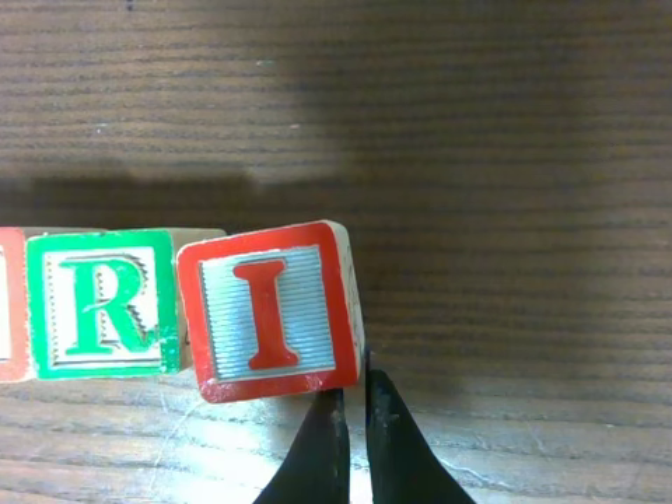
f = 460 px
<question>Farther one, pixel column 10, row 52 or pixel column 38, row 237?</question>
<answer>pixel column 10, row 52</answer>
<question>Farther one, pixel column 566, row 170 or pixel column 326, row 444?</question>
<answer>pixel column 566, row 170</answer>
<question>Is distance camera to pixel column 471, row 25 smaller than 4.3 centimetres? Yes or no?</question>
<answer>no</answer>
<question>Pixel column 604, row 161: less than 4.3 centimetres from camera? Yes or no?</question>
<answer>no</answer>
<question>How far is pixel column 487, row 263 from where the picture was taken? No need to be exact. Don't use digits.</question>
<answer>eleven centimetres</answer>
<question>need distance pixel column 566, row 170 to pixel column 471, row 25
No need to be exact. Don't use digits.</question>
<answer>four centimetres</answer>
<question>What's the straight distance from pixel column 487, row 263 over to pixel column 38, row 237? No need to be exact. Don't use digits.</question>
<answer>ten centimetres</answer>
